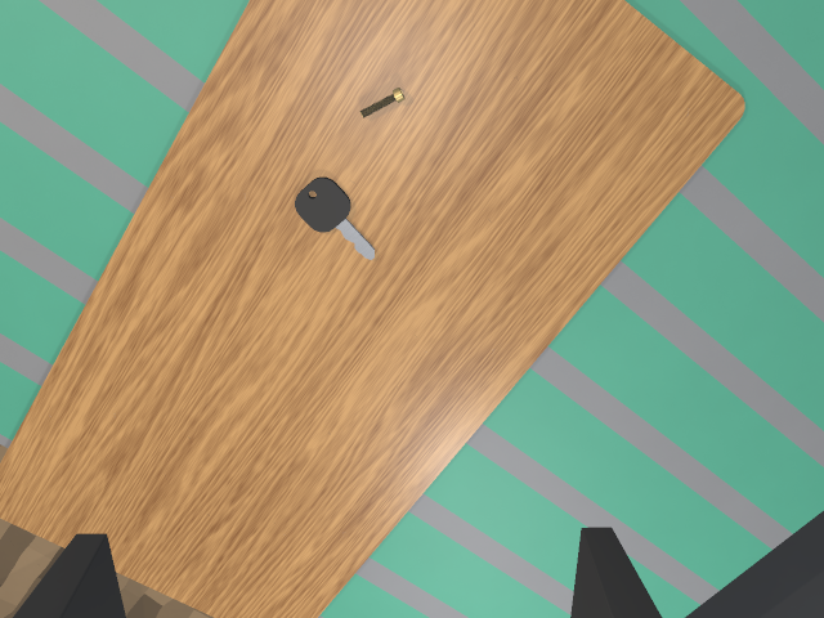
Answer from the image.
> How far into the scene is the bolt, counting from the camera in meters? Roughly is fine. Answer in a sentence.
I'd say 0.33 m.
> Estimate how far the spot at pixel (551, 36) sits to the left or right of the gripper tips. Answer in meters. Roughly is fine. Tell me briefly.
0.08 m to the right, more or less.
> Say whether the arm needs to shift left or right to align with the key. Tell me briefly.
Should be left.
> For a straight-on approach to the bolt, what lateral and vertical repositioning does the gripper need first in meters? Roughly is fine. Reply in plain English.
0.00 m to the right and 0.05 m up in the end effector's frame.
